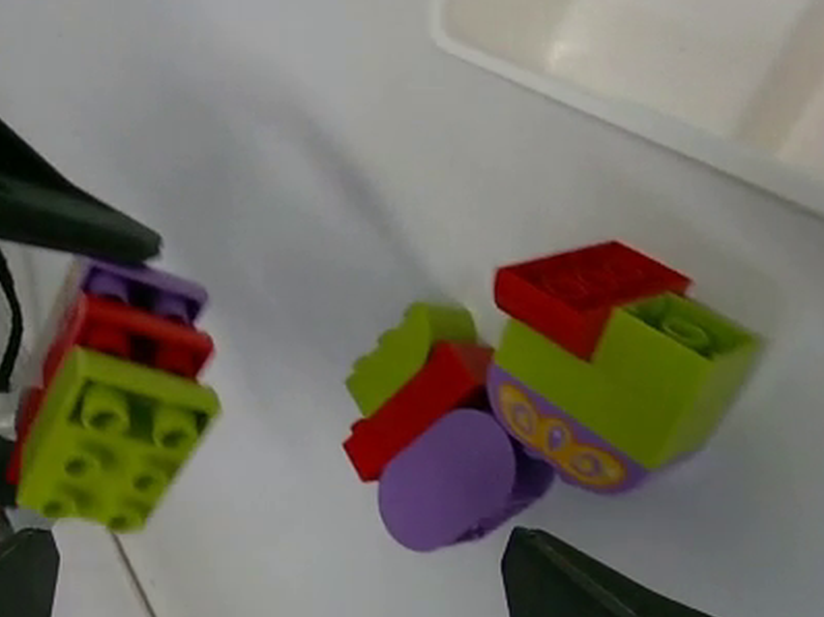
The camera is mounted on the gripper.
Input: If this photo were flipped vertically, top to bottom, would the glossy red rectangular brick seen at (562, 295) be on the right or left side of the green brick seen at (116, 429)?
Output: Right
Input: A bar sliding in from the right side of the image would reach which one last, the green brick seen at (116, 429) or the glossy red rectangular brick seen at (562, 295)?
Output: The green brick
